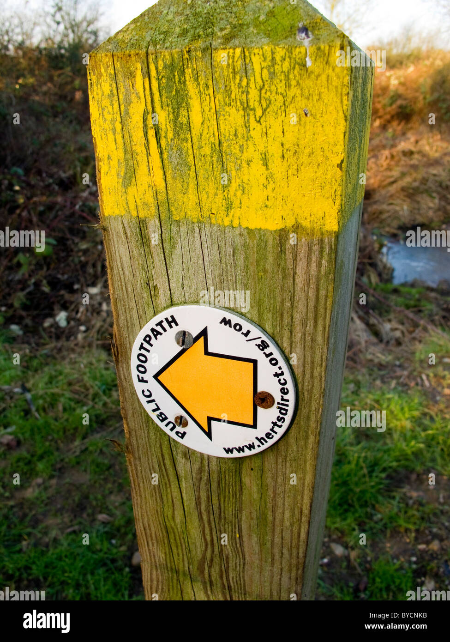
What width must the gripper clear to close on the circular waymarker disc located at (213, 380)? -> 0.075 m
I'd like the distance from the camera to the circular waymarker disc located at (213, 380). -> 0.259 m
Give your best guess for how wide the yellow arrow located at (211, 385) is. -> 0.042 m
